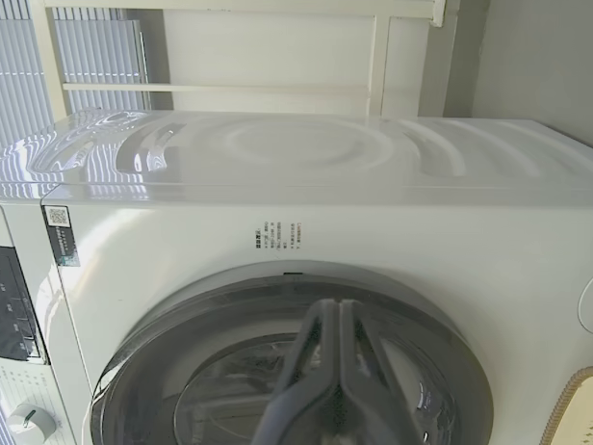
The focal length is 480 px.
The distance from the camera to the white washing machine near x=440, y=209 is 431 millimetres.
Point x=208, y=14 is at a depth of 1158 millimetres.
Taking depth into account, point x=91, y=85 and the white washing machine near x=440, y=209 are 1002 millimetres apart.
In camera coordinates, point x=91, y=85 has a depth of 1155 millimetres.
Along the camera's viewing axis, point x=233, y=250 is 459 millimetres out.
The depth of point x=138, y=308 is 486 millimetres.
